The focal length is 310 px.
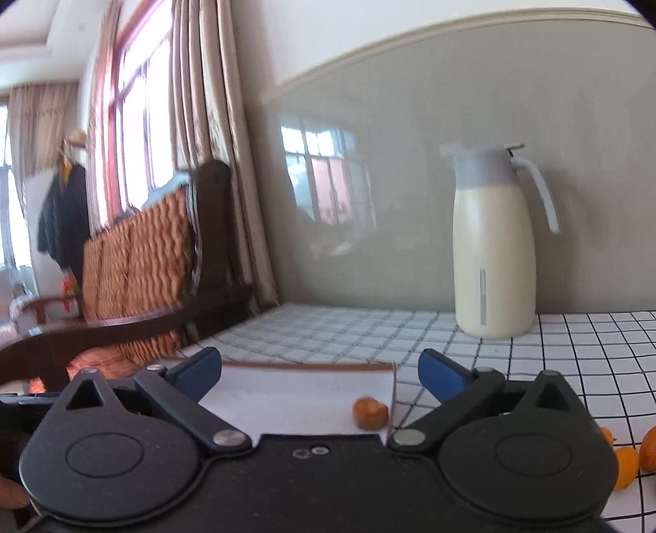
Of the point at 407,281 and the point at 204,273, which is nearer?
the point at 407,281

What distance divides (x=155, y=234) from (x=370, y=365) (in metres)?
0.769

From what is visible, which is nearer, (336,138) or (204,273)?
(336,138)

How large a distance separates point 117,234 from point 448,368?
1.357 m

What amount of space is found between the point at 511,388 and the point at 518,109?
0.533 metres

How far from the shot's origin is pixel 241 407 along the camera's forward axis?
0.324 meters

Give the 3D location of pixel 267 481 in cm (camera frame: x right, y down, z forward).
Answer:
(-1.0, 3.6, 4.5)

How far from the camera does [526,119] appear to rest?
15.20 inches

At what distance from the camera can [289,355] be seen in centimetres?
46.1

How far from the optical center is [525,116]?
0.386 metres

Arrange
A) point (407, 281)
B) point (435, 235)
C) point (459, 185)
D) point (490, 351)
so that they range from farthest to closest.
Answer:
1. point (407, 281)
2. point (435, 235)
3. point (459, 185)
4. point (490, 351)

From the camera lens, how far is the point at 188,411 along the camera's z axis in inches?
2.57

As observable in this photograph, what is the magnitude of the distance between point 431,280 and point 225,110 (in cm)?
68.1

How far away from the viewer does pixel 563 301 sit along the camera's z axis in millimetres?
414

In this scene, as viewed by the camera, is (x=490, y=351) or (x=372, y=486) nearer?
(x=372, y=486)

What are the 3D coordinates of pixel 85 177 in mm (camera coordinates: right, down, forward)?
(-1715, -740, 1640)

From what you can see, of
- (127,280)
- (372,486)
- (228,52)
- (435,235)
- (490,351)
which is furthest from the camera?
(127,280)

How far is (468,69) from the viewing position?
16.38 inches

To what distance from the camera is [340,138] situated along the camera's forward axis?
2.008 feet

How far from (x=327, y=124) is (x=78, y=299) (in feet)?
6.964

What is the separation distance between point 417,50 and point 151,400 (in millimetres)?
666

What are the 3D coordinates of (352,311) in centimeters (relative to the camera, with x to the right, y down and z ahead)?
(6.2, 6.5, 62.3)

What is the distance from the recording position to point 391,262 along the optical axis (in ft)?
1.999
